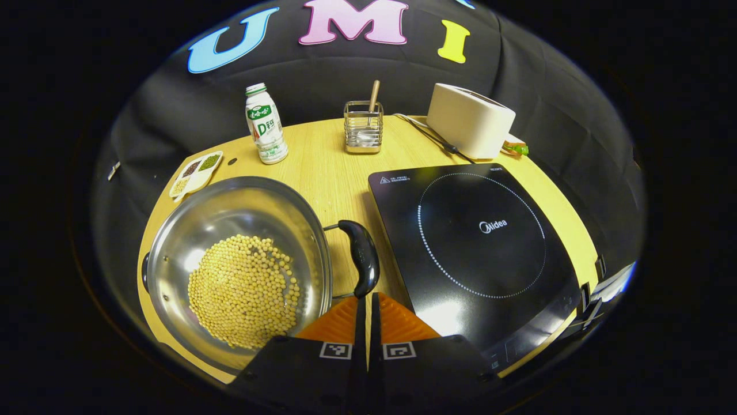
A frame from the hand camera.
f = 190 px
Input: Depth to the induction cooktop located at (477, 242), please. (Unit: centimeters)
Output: 17.1 cm
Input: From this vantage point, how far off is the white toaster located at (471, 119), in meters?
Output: 0.286 m
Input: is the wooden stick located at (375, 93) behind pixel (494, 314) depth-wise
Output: yes
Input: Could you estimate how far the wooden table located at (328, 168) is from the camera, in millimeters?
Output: 338 mm
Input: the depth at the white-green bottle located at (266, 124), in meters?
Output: 0.272 m
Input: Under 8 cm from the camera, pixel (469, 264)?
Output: no
